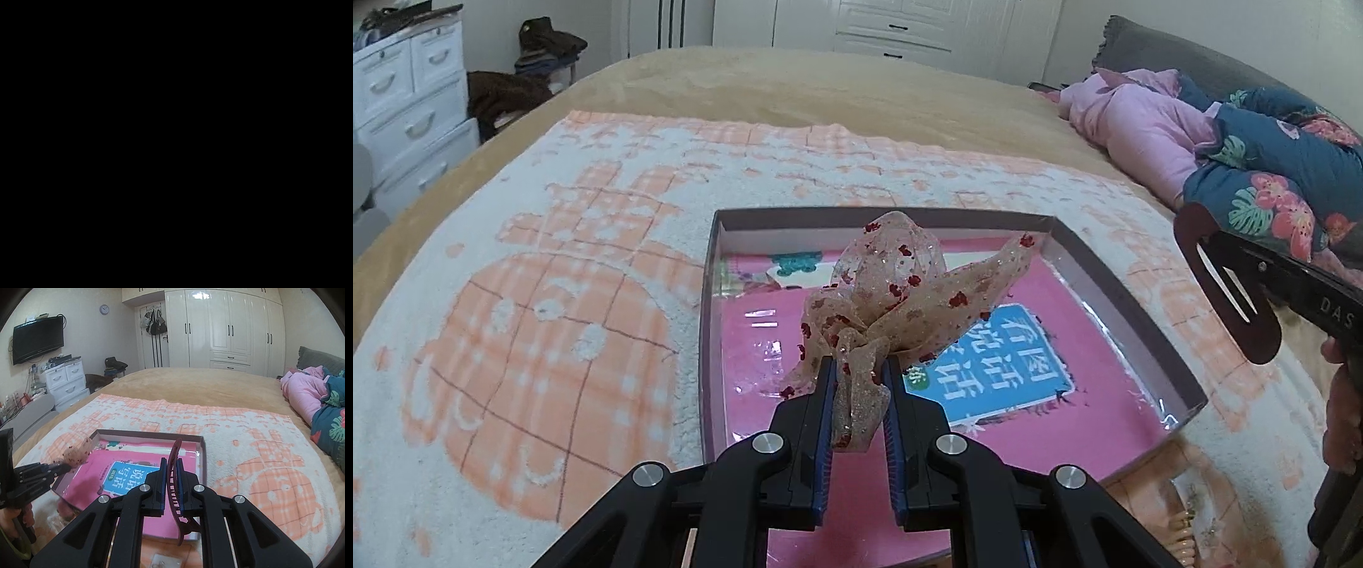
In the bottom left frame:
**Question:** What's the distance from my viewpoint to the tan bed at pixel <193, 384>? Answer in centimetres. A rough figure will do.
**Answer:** Somewhere near 80 centimetres.

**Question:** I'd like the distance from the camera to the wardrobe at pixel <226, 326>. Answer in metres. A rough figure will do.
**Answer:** Around 1.70 metres.

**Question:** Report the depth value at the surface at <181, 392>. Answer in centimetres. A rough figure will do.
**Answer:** It's 68 centimetres away.

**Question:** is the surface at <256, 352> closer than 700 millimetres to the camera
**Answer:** no

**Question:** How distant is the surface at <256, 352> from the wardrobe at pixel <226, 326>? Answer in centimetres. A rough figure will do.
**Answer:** 72 centimetres or so.

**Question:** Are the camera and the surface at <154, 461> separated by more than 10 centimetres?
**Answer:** yes

